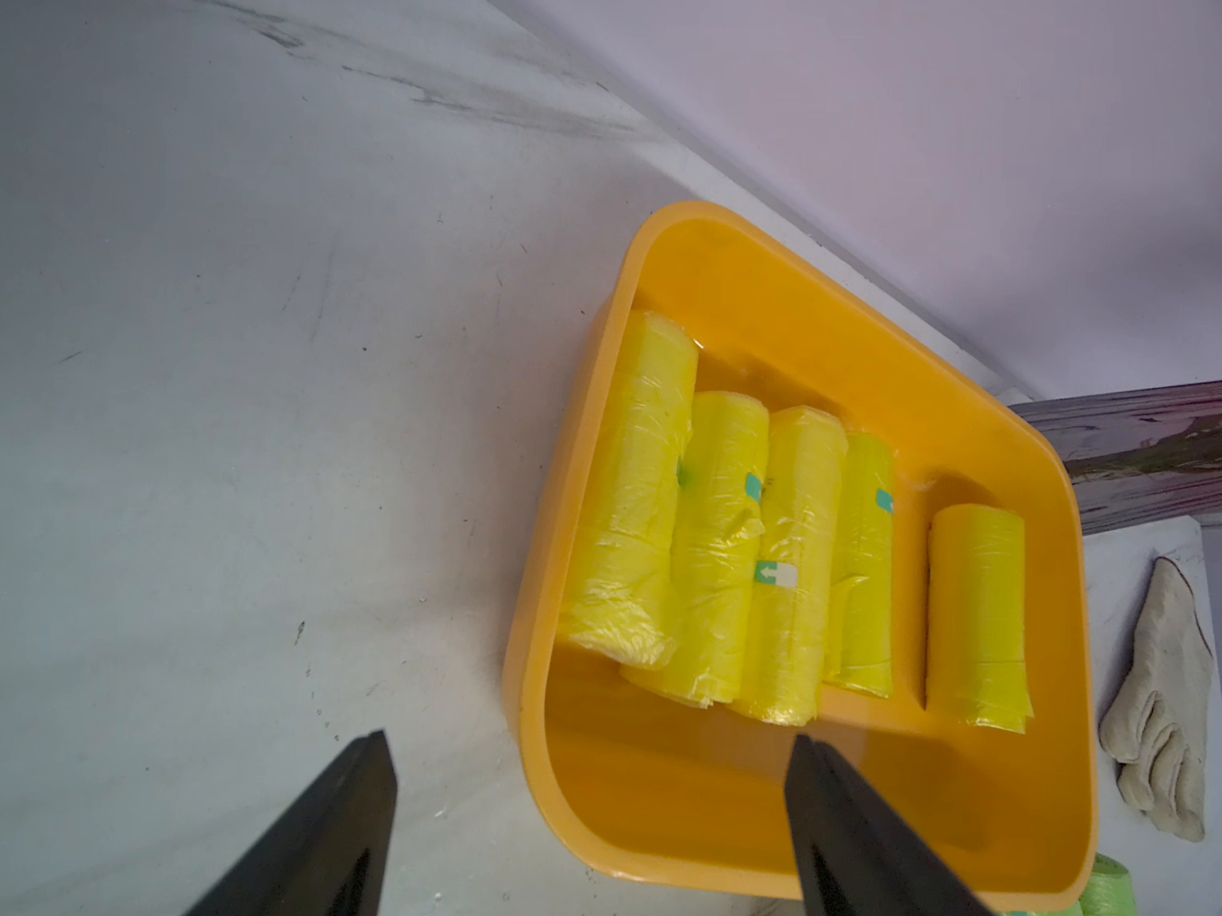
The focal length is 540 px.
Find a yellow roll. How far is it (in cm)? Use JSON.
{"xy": [620, 563], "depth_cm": 20.0}
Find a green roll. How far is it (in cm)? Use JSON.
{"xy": [1118, 907], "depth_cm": 34.3}
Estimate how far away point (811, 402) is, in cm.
33.5
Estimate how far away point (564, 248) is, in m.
0.278
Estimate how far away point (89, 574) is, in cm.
17.0
